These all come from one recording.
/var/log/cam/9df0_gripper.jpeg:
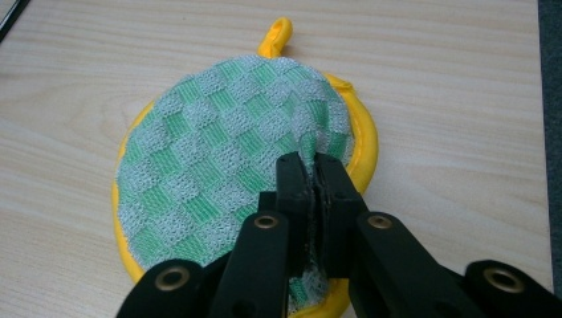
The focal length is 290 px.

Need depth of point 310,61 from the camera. The camera depth at point 310,61 is 6.4 inches.
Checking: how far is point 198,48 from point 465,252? Taking depth into account, point 198,48 and point 465,252 are 6.9 inches apart.
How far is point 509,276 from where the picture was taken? From where the picture was taken, point 509,276 is about 2.2 inches away.
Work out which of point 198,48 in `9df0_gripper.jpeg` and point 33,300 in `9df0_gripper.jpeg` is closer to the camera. Of the two, point 198,48 in `9df0_gripper.jpeg` and point 33,300 in `9df0_gripper.jpeg`, the one nearest the camera is point 33,300 in `9df0_gripper.jpeg`.
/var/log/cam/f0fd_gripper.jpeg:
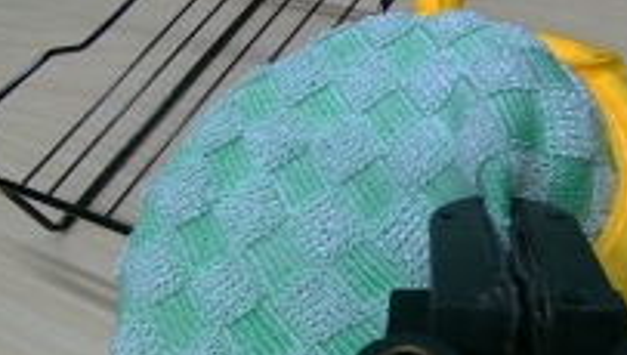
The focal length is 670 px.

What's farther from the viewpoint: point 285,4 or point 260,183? In this photo, of point 285,4 and point 260,183, the more distant one is point 285,4.
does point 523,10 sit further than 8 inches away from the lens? Yep.
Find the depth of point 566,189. The estimated depth of point 566,189 from the camera is 4.5 inches.
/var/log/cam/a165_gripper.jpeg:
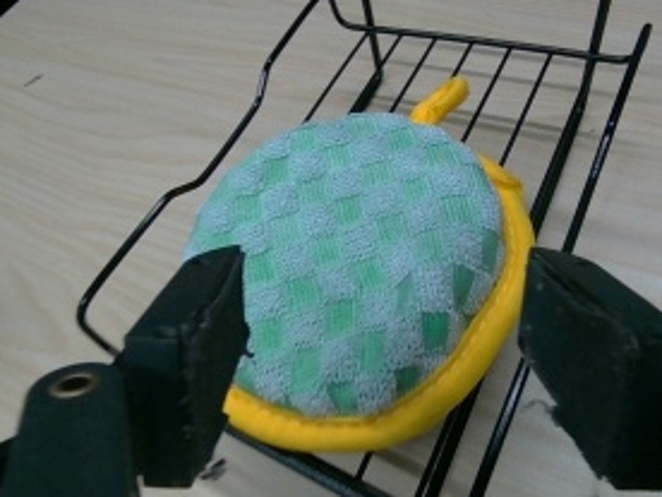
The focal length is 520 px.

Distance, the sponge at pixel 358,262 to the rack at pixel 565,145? A straight line from the sponge at pixel 358,262 to the rack at pixel 565,145 would be 5.4 inches long.
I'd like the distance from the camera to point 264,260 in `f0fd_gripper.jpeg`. The camera sees point 264,260 in `f0fd_gripper.jpeg` at a depth of 4.9 inches.
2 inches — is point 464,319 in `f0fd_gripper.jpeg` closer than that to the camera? Nope.
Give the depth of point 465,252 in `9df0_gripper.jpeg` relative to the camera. Measured from the camera, point 465,252 in `9df0_gripper.jpeg` is 4.7 inches away.
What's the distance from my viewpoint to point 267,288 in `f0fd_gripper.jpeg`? From the lens, point 267,288 in `f0fd_gripper.jpeg` is about 4.8 inches away.
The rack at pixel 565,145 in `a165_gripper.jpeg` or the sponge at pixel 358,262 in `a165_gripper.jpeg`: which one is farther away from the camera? Between the rack at pixel 565,145 in `a165_gripper.jpeg` and the sponge at pixel 358,262 in `a165_gripper.jpeg`, the object deeper in the scene is the rack.
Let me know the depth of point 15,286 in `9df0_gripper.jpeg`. Point 15,286 in `9df0_gripper.jpeg` has a depth from the camera of 5.3 inches.
